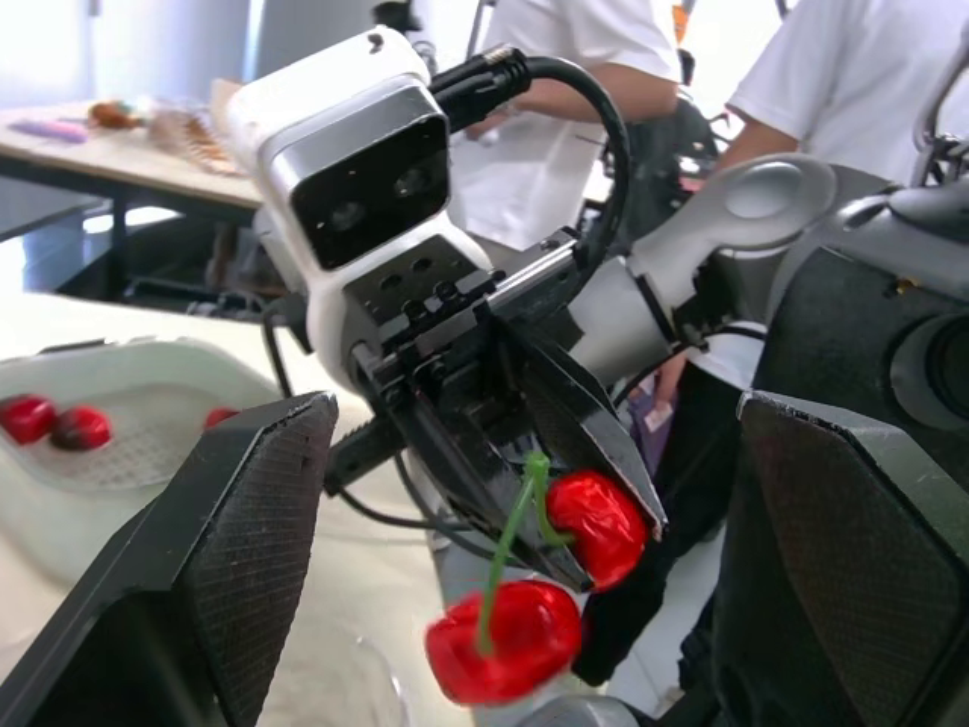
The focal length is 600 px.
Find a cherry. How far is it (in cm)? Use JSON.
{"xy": [28, 415], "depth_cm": 33.6}
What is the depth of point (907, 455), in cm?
7.2
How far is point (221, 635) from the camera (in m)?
0.063
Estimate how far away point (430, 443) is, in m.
0.157
